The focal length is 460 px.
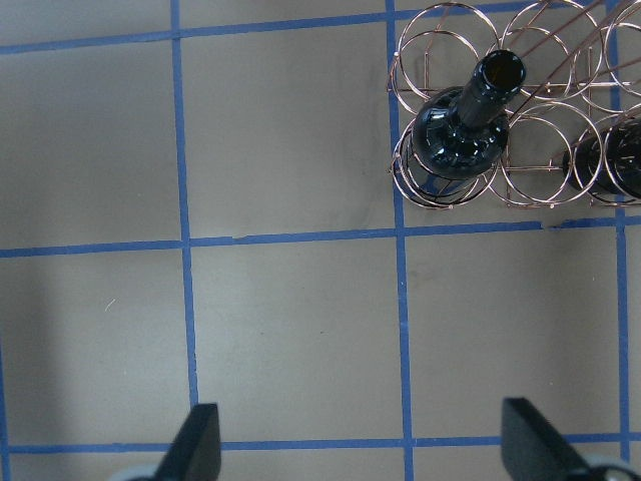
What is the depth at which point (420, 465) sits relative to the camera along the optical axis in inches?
20.62

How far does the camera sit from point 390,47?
510 millimetres

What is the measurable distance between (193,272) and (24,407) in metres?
0.268

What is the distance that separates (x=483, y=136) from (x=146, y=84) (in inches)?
15.28

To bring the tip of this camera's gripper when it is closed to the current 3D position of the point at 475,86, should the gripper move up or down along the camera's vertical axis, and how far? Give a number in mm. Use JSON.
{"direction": "up", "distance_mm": 148}

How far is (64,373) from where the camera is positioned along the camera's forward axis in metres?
0.548

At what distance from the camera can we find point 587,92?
0.498 meters

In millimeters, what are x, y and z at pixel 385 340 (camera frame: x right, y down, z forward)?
(66, 116, 521)

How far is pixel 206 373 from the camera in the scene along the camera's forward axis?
0.536 metres

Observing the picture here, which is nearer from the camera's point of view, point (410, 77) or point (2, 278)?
point (410, 77)

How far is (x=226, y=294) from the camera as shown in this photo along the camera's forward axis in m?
0.531

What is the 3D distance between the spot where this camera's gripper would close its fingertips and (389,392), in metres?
0.386

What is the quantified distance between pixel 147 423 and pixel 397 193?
0.395m

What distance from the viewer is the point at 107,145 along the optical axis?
0.534m

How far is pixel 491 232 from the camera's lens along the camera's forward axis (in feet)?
1.671

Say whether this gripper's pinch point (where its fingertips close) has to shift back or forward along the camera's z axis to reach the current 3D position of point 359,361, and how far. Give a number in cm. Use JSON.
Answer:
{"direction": "forward", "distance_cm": 36.5}

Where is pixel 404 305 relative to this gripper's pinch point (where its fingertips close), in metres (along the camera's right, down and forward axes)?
(0.076, 0.016, 0.359)

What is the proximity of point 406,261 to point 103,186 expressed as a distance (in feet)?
1.175

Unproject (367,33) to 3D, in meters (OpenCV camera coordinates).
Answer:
(0.045, -0.225, 0.511)

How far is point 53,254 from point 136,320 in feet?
0.414

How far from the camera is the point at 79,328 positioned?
21.45 inches

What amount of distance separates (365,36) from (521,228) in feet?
0.895

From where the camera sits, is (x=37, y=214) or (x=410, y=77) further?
(x=37, y=214)

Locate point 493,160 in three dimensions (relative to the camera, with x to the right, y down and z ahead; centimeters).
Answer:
(12.5, -5.8, 34.8)
